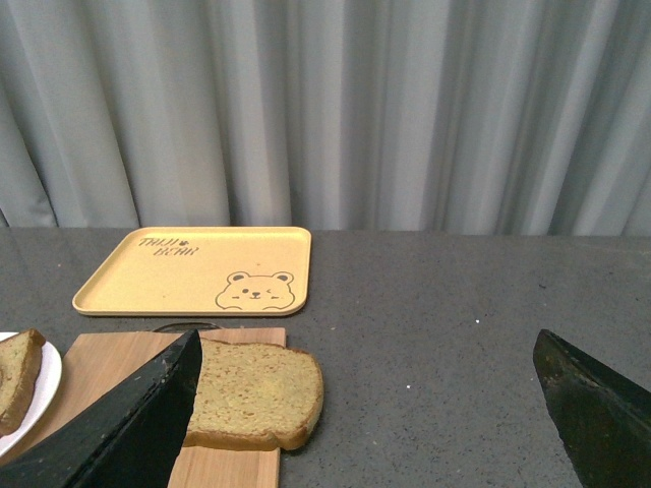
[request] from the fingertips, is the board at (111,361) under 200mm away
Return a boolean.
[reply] False
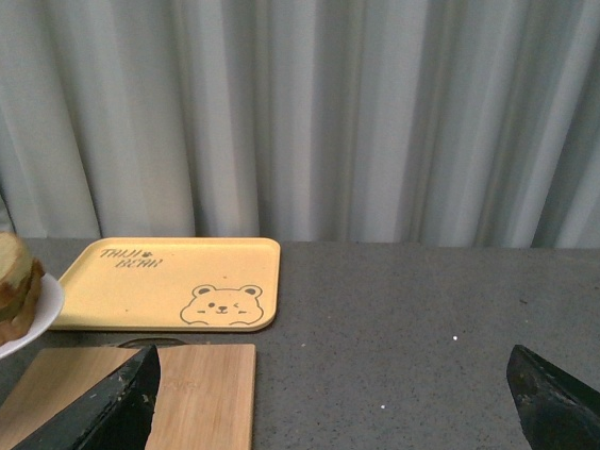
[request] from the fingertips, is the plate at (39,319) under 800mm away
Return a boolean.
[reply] True
